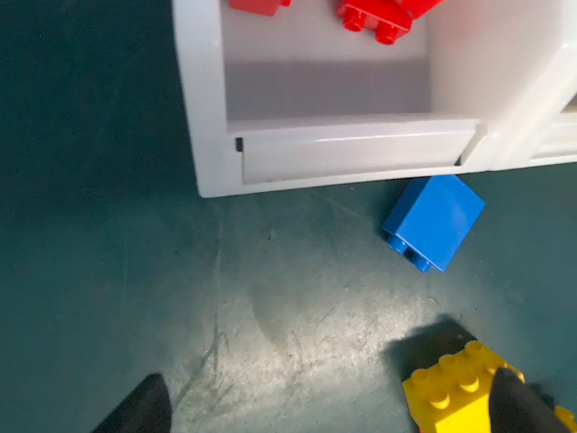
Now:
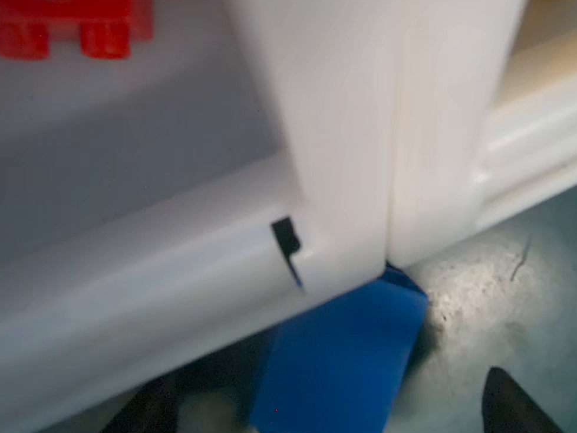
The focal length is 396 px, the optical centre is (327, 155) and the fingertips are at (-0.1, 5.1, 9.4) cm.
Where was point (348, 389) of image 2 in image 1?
[442, 229]
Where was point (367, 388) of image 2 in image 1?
[450, 232]
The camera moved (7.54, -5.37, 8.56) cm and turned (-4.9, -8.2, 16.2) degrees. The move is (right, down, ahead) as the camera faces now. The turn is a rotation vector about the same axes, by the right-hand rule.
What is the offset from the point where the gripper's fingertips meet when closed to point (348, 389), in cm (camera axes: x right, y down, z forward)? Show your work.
In image 1: (442, 229)
Lens distortion: small
Without the rotation = (442, 229) rotated by (4.9, 8.2, -16.2) degrees = (517, 153)
Disparity in y = 153 - 389 = -236 px
Pixels from centre = 153 - 155 = -2 px
Depth = (focal length * move down - pixels from centre * move ahead) / disparity = (396 * (-5.37) - (-2) * 8.56) / (-236) = (-2126.52 - (-17.12)) / (-236) = -2109.4 / (-236) = 8.9 cm
Right of the camera: about 0.5 cm
Down from the camera: about 4.9 cm
Offset = (right, down, depth) - fingertips = (0.5, 4.9, 8.9) - (-0.1, 5.1, 9.4) = (0.6, -0.2, -0.5) cm
Between the fingers? yes
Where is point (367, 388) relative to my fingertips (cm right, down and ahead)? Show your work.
In image 1: (450, 232)
Lens distortion: small
Without the rotation = (450, 232) rotated by (4.9, 8.2, -16.2) degrees = (526, 154)
Disparity in y = 154 - 388 = -234 px
Pixels from centre = 154 - 155 = -1 px
Depth = (focal length * move down - pixels from centre * move ahead) / disparity = (396 * (-5.37) - (-1) * 8.56) / (-234) = (-2126.52 - (-8.56)) / (-234) = -2117.96 / (-234) = 9.1 cm
Right of the camera: about 0.9 cm
Down from the camera: about 4.9 cm
Offset = (right, down, depth) - fingertips = (0.9, 4.9, 9.1) - (-0.1, 5.1, 9.4) = (1.0, -0.2, -0.3) cm
Between the fingers? yes
